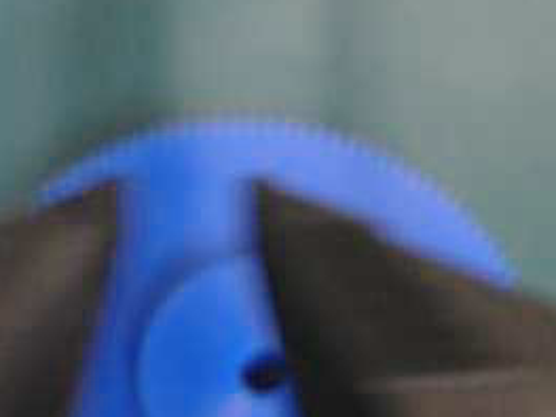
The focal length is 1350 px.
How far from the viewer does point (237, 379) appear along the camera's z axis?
0.35m

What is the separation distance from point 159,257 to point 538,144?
12.6 cm

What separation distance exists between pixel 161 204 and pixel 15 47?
74 mm

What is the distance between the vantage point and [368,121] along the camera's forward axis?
1.376 feet

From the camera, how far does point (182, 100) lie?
414mm

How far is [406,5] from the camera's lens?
1.449 ft

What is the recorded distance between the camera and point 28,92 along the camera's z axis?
16.00 inches

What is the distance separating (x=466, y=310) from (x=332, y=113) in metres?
0.31

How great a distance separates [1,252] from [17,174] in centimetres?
27.0

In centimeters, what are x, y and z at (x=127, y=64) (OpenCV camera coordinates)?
(-4.7, -4.5, 41.8)

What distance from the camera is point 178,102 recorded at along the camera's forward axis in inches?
16.29

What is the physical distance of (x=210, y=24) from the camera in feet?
1.41

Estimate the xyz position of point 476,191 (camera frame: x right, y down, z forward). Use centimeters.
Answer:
(6.0, -0.5, 41.1)

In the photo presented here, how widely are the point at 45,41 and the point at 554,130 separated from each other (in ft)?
0.53

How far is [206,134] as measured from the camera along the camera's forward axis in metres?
0.40

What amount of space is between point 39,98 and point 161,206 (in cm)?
5.6

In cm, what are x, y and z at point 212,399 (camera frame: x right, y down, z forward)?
(-1.7, 4.9, 35.0)

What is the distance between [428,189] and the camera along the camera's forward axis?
16.00 inches
